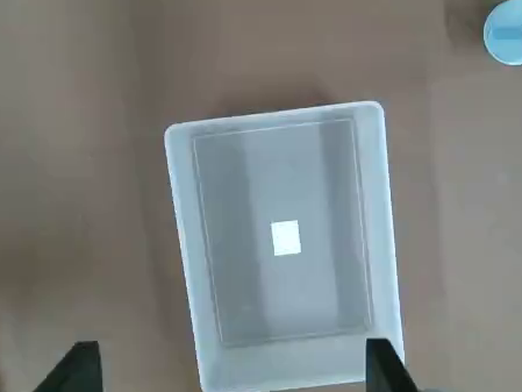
Depth-wise, along the approach, the small white label lies in front of the fingers by 0.442 metres.
The arm's lateral step to align the jaws with the small white label is 0.038 metres to the right.
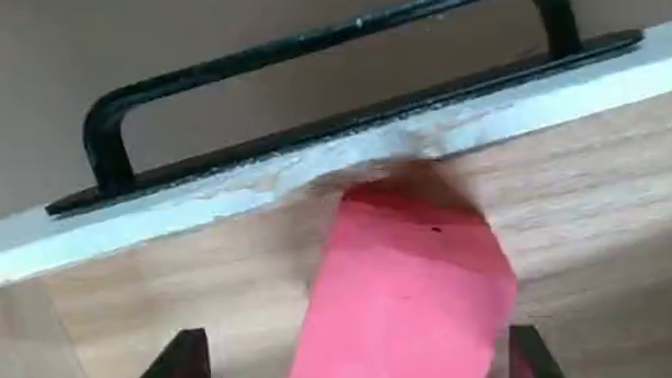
Depth-wise, along the approach, the dark handle located at (322, 40) lies in front of the fingers by 0.019 metres.
The arm's lateral step to align the jaws with the red bag located at (403, 327) is 0.012 metres to the right.
